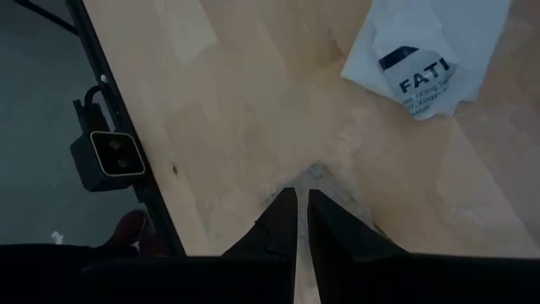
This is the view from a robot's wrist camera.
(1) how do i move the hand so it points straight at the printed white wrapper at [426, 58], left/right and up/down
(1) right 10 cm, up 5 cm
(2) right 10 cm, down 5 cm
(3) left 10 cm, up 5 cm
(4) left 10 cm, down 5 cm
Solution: 1
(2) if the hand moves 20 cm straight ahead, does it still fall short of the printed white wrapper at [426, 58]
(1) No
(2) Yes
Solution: 1
